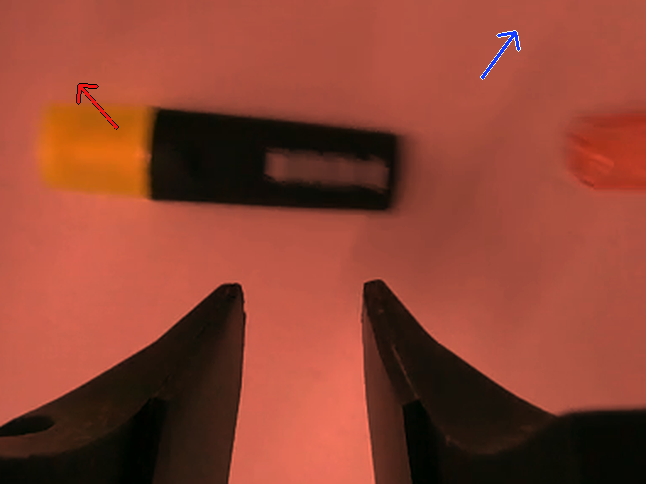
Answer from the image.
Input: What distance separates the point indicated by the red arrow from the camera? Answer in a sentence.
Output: In camera coordinates, the point indicated by the red arrow has a depth of 200 millimetres.
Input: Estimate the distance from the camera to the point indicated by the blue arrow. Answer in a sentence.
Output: Along the camera's viewing axis, the point indicated by the blue arrow is 191 millimetres out.
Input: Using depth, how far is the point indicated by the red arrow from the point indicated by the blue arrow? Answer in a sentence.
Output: The point indicated by the blue arrow lies at a distance from the point indicated by the red arrow of about 130 millimetres.
